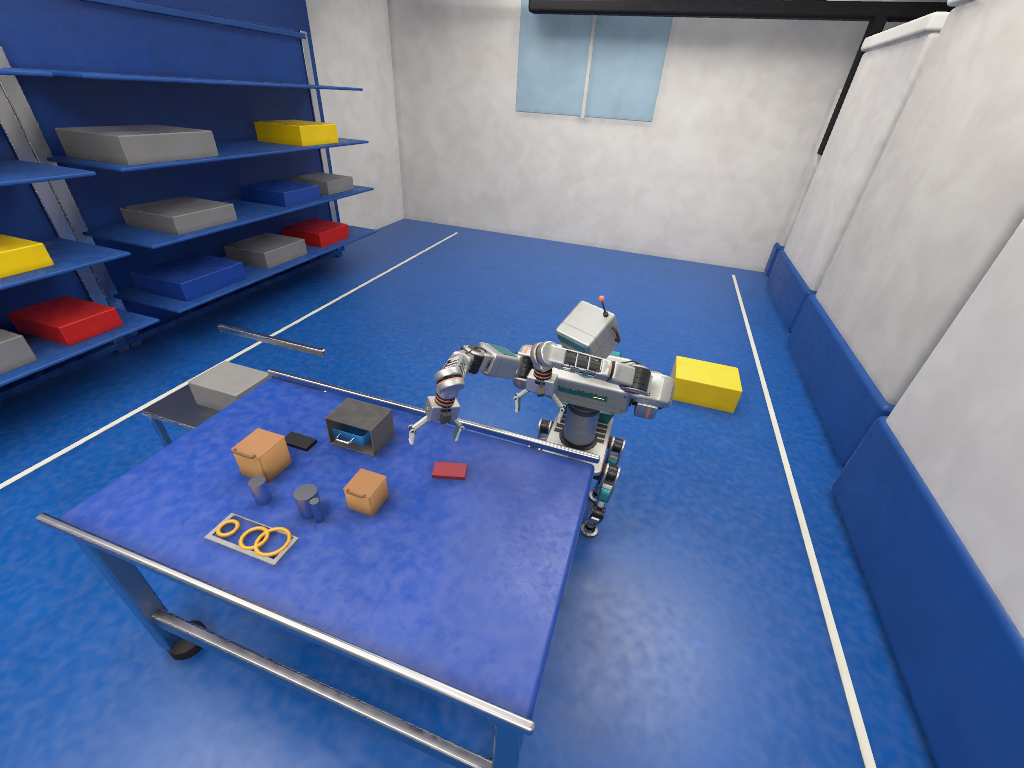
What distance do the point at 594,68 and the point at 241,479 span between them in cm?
671.0

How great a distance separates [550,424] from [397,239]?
549.2 cm

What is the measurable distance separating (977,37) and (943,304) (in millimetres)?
1773

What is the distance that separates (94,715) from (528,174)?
7216 millimetres

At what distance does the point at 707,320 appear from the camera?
194.48 inches

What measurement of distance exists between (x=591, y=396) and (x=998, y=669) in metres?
1.650

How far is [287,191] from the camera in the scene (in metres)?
4.192

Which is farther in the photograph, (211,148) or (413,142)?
(413,142)

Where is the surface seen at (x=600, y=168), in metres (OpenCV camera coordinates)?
(1.332, -3.245, 6.522)

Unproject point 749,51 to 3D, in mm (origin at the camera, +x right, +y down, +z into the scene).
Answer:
(2925, -4095, 5335)

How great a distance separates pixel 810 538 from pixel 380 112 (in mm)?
7593

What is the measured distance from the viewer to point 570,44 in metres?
5.852

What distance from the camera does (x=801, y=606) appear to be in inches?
84.23

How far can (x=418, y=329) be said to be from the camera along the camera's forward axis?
171.38 inches

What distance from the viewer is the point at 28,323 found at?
285.9 cm

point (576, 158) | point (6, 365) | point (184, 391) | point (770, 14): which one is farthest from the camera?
point (576, 158)

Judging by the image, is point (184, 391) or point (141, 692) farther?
point (184, 391)

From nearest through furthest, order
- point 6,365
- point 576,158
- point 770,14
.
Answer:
1. point 6,365
2. point 770,14
3. point 576,158

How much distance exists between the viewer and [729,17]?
5.058 m

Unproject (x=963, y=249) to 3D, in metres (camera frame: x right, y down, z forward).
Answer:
(2.462, -0.733, 2.362)

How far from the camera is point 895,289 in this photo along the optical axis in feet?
9.542

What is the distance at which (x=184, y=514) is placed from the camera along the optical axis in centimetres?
137.8

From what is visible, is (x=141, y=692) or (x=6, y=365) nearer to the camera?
(x=141, y=692)
